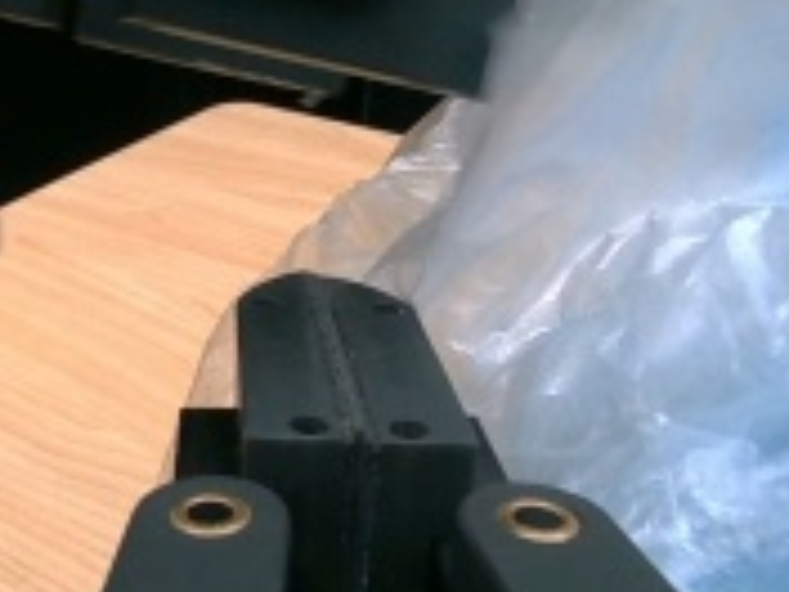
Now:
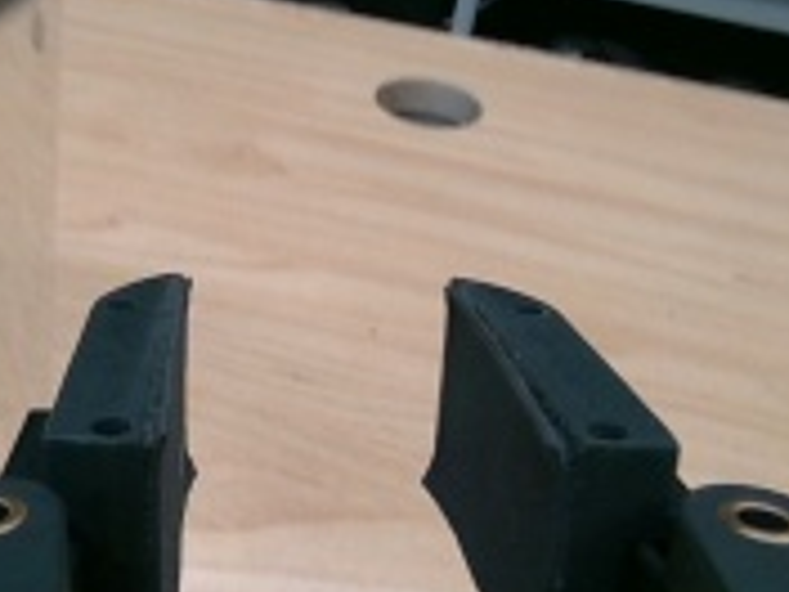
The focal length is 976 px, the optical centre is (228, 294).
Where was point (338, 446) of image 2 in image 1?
out of view
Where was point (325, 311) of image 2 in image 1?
out of view
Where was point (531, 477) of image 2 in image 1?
on the gripper
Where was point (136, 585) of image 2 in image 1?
on the gripper
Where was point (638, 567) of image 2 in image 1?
on the gripper
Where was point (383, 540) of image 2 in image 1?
out of view
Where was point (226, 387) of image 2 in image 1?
out of view
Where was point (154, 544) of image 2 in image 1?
on the gripper
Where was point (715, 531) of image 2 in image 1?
on the gripper
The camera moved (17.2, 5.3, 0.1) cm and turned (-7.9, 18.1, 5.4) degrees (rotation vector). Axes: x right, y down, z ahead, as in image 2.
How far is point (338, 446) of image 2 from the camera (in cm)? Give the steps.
In image 1: out of view, so can't triangulate
Depth ≈ 27.2 cm
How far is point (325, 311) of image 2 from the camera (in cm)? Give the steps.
In image 1: out of view, so can't triangulate
Depth ≈ 32.0 cm
